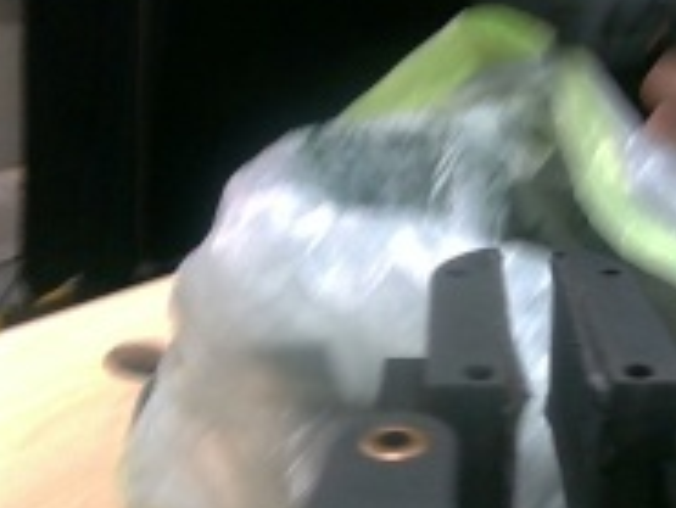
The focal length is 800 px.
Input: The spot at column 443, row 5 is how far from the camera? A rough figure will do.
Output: 1.3 m
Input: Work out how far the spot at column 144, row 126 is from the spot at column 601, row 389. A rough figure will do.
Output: 1.6 m
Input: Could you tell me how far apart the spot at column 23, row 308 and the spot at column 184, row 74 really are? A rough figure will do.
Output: 0.6 m
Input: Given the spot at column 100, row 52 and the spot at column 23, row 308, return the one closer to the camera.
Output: the spot at column 100, row 52
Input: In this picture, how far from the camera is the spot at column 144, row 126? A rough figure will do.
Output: 1.6 m
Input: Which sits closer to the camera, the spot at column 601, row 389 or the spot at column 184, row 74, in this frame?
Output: the spot at column 601, row 389
